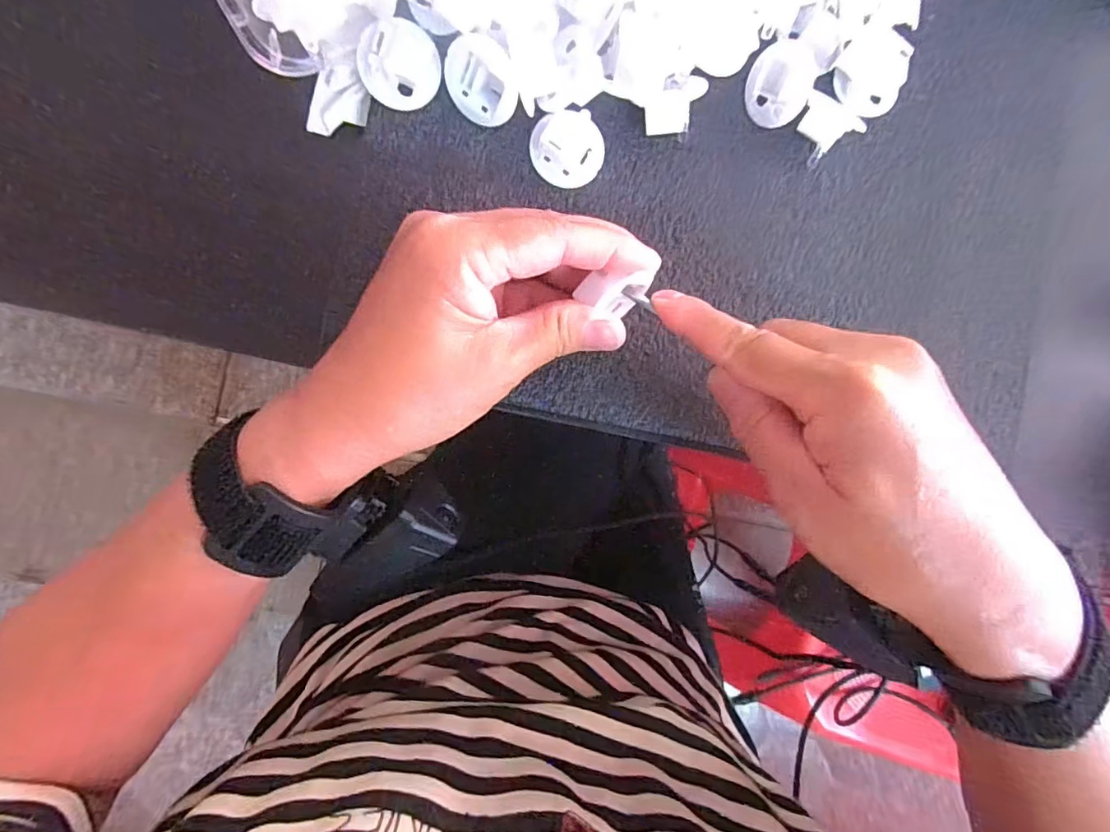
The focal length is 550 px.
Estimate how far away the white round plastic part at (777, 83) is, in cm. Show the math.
Edges: (780, 39), (780, 127)
Actual span ≈ 4.0 cm
Span in pixels = 127 - 39 = 88 px
Distance from the camera = focal length · actual span / span in pixels = 550 · 4.0 / 88 = 25.0 cm
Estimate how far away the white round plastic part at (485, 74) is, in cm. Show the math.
Edges: (481, 33), (481, 126)
Actual span ≈ 3.9 cm
Span in pixels = 126 - 33 = 93 px
Distance from the camera = focal length · actual span / span in pixels = 550 · 3.9 / 93 = 23.1 cm
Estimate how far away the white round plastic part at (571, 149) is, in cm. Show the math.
Edges: (565, 109), (565, 189)
Actual span ≈ 3.6 cm
Span in pixels = 189 - 109 = 80 px
Distance from the camera = focal length · actual span / span in pixels = 550 · 3.6 / 80 = 24.8 cm
